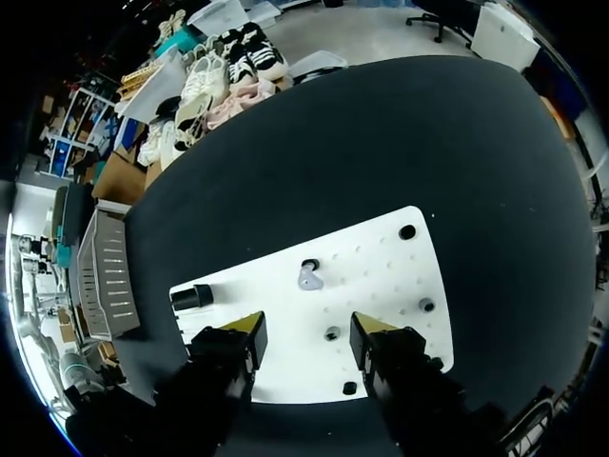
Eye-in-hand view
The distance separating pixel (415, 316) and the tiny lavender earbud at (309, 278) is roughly 9.4 centimeters.
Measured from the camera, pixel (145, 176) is 68.4 centimeters away.
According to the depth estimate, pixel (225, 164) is 21.0 centimeters from the camera.
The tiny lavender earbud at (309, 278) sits 13.1 centimeters from the camera.
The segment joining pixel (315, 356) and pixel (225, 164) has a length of 22.5 centimeters.
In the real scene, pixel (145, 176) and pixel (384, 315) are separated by 105.8 centimeters, point to point.
